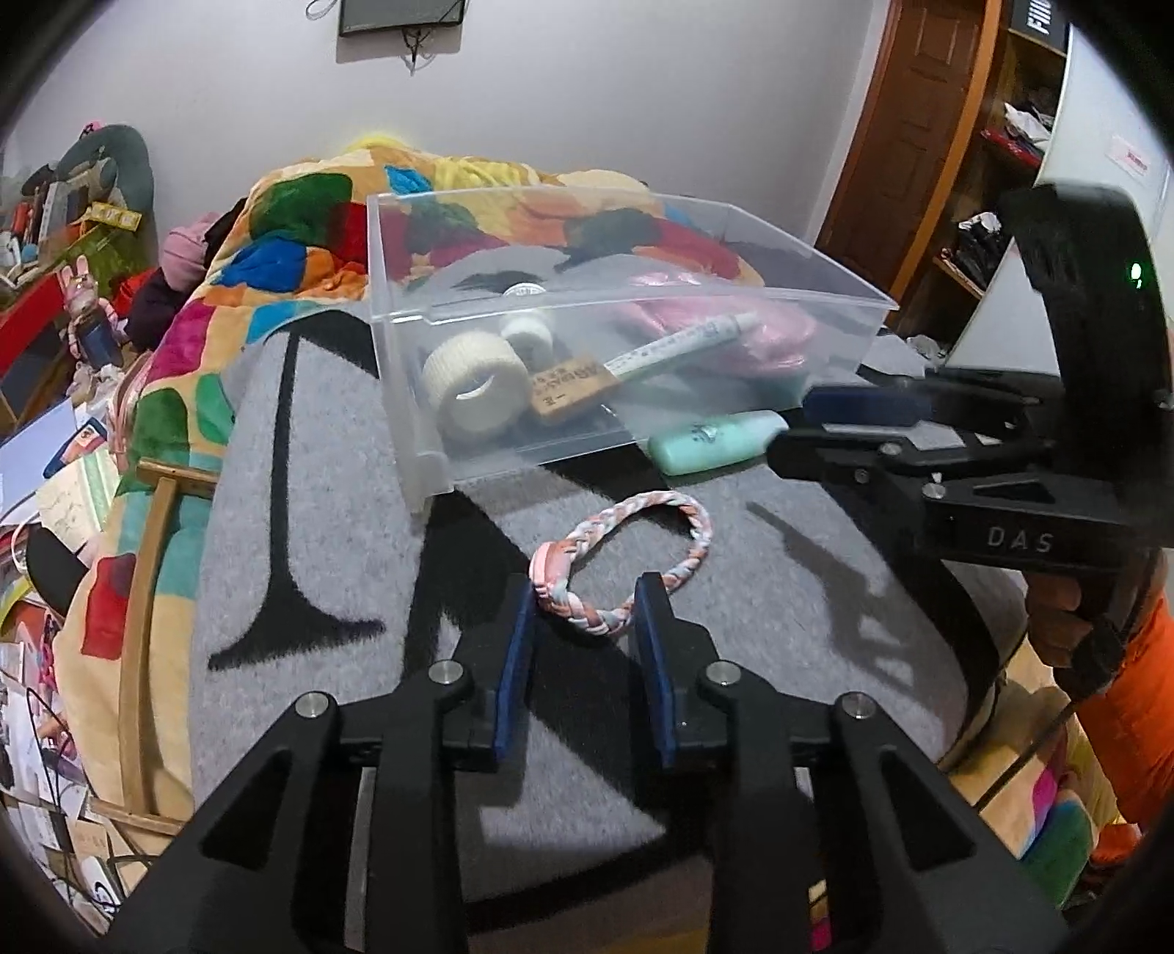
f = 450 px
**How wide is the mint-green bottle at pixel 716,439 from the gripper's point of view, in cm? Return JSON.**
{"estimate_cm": 2.2}

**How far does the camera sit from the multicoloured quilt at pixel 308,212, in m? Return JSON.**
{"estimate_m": 0.462}

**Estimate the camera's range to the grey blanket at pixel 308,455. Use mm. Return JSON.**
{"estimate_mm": 161}

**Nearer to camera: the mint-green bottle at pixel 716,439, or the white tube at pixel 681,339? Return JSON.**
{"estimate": "white tube"}

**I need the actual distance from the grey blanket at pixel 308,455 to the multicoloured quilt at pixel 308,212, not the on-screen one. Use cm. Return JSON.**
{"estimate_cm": 54.3}

